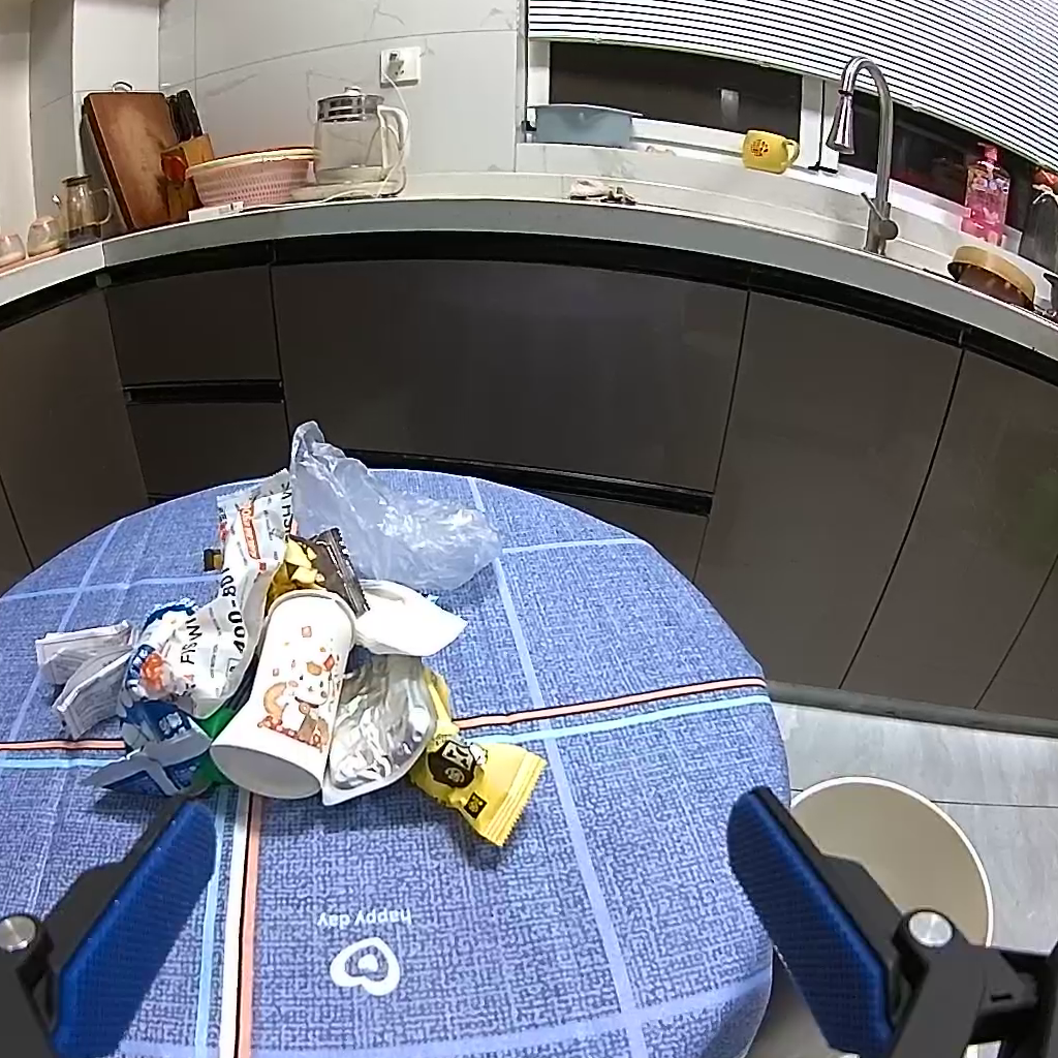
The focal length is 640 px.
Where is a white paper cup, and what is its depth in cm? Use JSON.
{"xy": [274, 747], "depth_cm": 25.3}
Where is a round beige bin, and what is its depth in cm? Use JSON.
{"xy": [916, 854], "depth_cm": 38.0}
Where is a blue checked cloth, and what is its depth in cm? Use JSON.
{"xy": [446, 1027], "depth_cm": 20.2}
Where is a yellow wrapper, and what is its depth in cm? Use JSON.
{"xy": [486, 784], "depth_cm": 25.6}
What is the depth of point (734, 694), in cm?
33.9
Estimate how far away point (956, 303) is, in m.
0.59
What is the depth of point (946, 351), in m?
0.64
